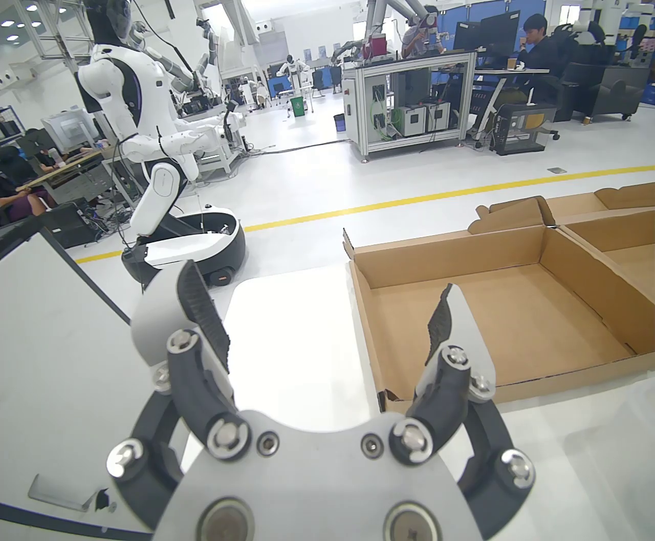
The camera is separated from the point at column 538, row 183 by 191 centimeters.
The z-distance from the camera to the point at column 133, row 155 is 103 centimeters.
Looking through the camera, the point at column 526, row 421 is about 23 centimeters away.
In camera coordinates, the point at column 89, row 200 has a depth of 281 centimeters.
